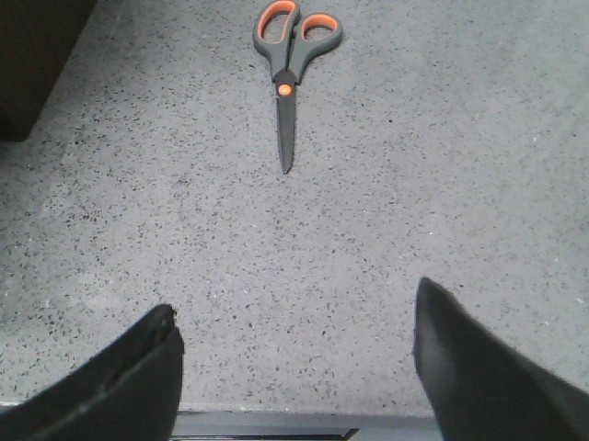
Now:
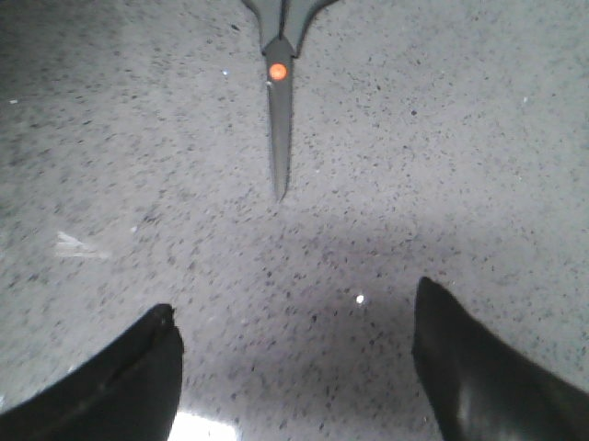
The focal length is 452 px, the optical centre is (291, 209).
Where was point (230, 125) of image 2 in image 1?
[247, 124]
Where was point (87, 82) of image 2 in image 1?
[139, 95]
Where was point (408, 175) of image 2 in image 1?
[388, 159]
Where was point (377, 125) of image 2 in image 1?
[362, 127]
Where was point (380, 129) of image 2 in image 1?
[365, 130]
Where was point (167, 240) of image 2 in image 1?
[194, 196]
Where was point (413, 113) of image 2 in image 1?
[390, 121]
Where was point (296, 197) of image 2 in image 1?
[299, 171]
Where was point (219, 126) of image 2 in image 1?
[239, 124]
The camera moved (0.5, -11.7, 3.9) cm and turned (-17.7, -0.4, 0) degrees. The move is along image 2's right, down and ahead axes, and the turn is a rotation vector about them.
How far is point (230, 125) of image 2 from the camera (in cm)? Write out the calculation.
In image 1: (247, 124)
Lens distortion: small
With the camera's turn undone = (247, 124) rotated by (17.7, 0.4, 0) degrees = (245, -35)
Parallax in y = -35 − 125 = -160 px
Pixels from centre = -35 − 209 = -244 px
Depth = (focal length × move down − pixels from centre × move ahead) ÷ parallax = (452 × (-11.7) − (-244) × 3.9) ÷ (-160) = (-5288.4 − (-951.6)) ÷ (-160) = -4336.8 ÷ (-160) = 27.1 cm
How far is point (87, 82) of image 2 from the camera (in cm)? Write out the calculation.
In image 1: (139, 95)
Lens distortion: small
With the camera's turn undone = (139, 95) rotated by (17.7, 0.4, 0) degrees = (121, -71)
Parallax in y = -71 − 82 = -153 px
Pixels from centre = -71 − 209 = -280 px
Depth = (focal length × move down − pixels from centre × move ahead) ÷ parallax = (452 × (-11.7) − (-280) × 3.9) ÷ (-153) = (-5288.4 − (-1092)) ÷ (-153) = -4196.4 ÷ (-153) = 27.4 cm
